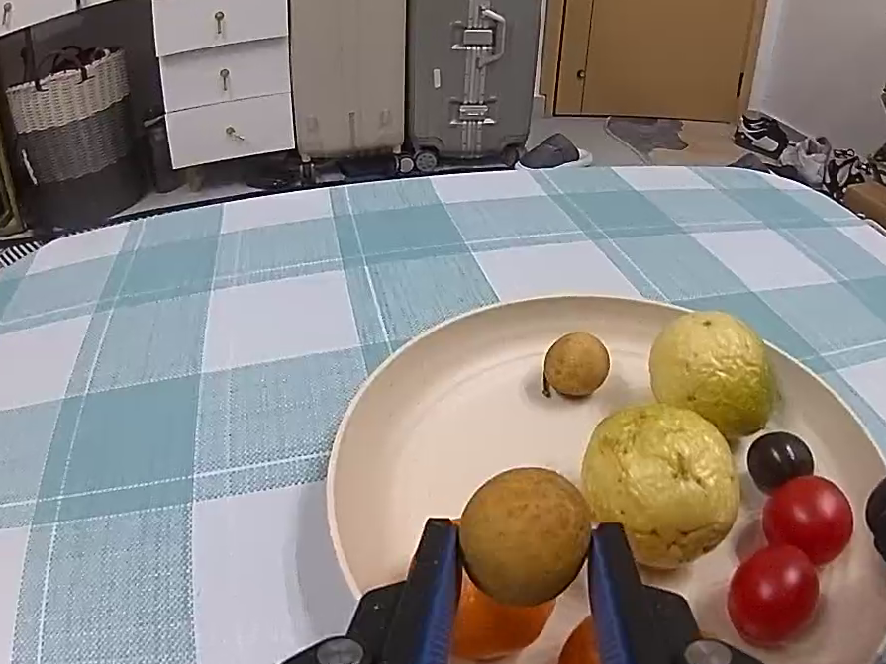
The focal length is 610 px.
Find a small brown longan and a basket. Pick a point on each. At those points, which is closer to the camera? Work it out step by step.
Small brown longan: at (576, 362), depth ≈ 26.4 cm
Basket: at (71, 123), depth ≈ 123.4 cm
Depths: 26.4 < 123.4
Closer: small brown longan
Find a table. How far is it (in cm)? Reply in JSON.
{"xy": [146, 375], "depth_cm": 27.1}
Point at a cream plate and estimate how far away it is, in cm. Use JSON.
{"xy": [393, 415], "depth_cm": 24.2}
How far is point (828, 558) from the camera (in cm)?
19.6
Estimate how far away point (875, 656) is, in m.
0.154
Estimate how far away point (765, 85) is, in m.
2.381
